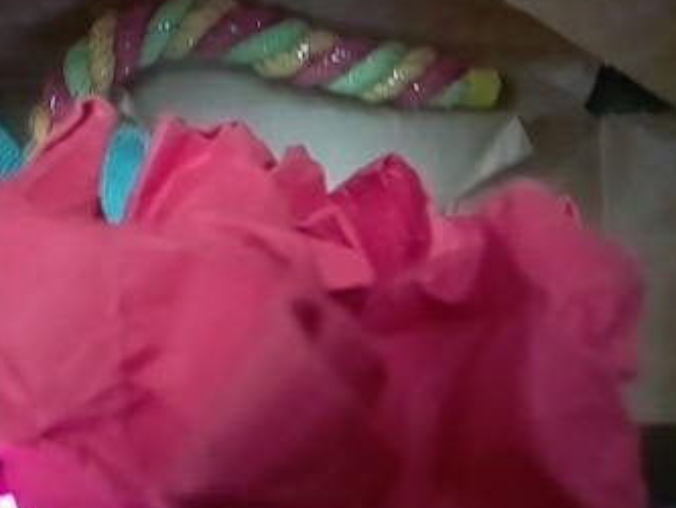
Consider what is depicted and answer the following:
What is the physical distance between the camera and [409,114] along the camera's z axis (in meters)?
0.217

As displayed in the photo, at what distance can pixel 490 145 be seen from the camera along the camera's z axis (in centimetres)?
21.4

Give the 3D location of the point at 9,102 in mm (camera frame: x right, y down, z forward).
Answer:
(-98, -46, 190)

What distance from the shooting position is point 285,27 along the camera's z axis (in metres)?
0.199

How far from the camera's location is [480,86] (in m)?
0.210

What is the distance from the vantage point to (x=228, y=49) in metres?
0.200

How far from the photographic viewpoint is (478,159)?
21.5 centimetres

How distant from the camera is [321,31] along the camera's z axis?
7.94 inches

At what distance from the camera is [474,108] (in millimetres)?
217

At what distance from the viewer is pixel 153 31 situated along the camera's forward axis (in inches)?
7.47
